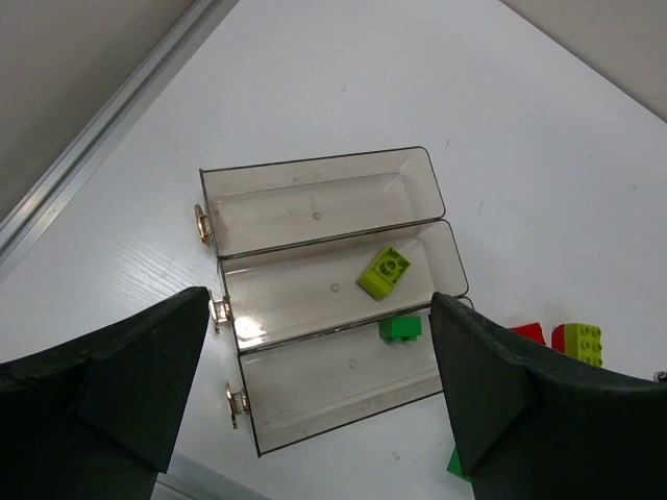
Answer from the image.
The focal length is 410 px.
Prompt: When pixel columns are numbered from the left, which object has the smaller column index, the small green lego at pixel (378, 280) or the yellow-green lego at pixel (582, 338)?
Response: the small green lego

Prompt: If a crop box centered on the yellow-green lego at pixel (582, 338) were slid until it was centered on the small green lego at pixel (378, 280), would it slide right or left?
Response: left

